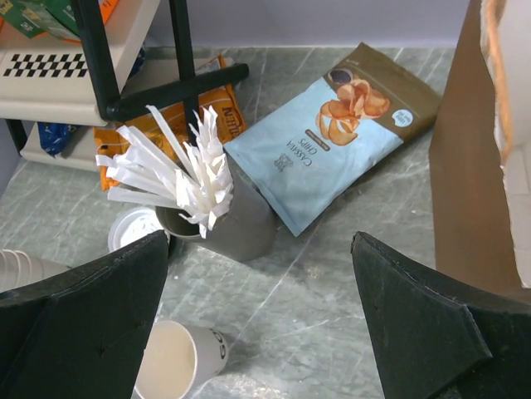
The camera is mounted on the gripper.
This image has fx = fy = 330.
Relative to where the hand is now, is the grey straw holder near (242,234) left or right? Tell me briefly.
Left, judging by the image.
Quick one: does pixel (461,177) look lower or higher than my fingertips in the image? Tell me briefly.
Pixel (461,177) is higher in the image.
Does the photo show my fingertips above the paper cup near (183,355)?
Yes.
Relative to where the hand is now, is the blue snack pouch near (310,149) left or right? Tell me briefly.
Right, judging by the image.
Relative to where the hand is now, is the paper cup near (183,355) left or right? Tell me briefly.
Left, judging by the image.
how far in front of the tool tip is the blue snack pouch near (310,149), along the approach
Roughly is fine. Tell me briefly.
Looks like 0.28 metres.
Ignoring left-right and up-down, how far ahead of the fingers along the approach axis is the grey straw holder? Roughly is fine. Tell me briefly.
Roughly 0.14 metres ahead of the tips.
